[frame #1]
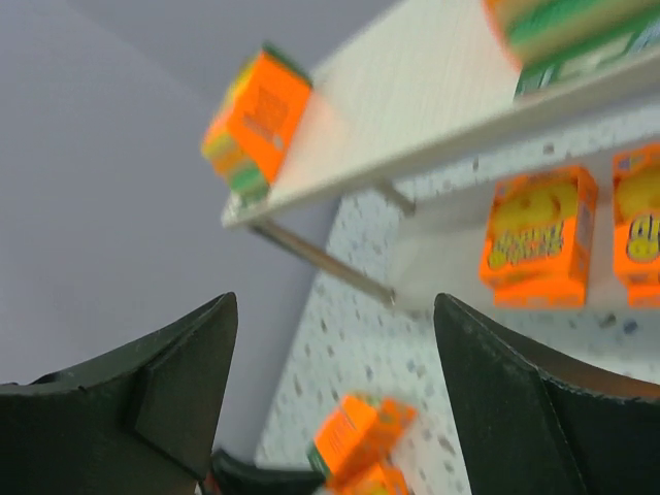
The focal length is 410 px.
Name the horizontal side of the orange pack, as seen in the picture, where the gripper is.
Left
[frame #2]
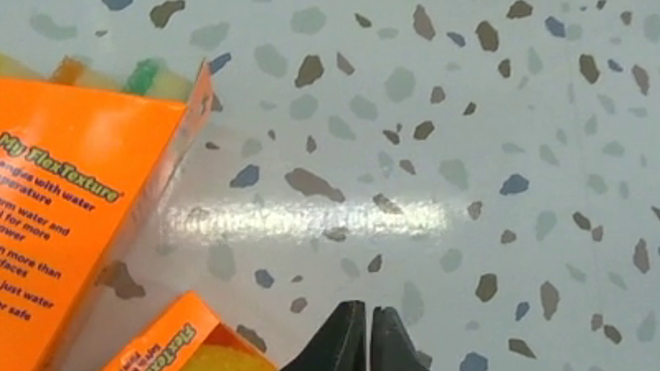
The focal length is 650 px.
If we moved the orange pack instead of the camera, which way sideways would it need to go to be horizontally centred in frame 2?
Right
